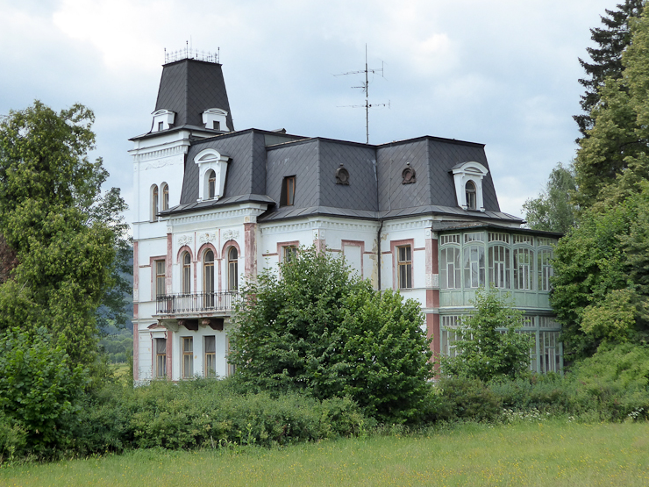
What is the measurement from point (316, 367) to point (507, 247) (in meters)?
12.5

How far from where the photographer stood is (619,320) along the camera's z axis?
29809 mm

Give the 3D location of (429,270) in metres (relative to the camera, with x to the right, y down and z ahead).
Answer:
(3.94, 1.02, 35.32)

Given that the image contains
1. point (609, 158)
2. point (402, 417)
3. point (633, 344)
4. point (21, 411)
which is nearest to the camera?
point (21, 411)

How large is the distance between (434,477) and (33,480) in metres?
7.39

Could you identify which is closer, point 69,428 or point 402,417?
point 69,428

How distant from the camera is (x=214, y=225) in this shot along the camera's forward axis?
1541 inches

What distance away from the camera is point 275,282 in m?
27.0

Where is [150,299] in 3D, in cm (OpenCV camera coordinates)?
(-806, 260, 4327)

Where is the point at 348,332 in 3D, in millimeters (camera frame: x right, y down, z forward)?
(644, 2369, 25072)

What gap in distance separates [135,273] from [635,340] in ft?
78.2

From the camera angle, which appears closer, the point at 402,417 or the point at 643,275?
the point at 402,417

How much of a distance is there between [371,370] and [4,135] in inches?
664

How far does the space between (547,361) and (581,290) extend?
10.9 feet

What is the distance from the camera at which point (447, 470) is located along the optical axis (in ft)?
58.9

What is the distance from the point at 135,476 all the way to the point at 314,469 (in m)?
3.44

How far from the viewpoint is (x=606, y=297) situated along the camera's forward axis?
3060 cm

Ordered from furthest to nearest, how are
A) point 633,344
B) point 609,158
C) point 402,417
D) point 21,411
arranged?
1. point 609,158
2. point 633,344
3. point 402,417
4. point 21,411

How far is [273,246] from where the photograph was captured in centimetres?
3781

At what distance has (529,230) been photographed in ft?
115

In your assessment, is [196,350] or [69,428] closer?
[69,428]

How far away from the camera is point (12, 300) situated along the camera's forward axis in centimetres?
3131

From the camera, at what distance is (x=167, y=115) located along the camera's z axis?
4362 cm
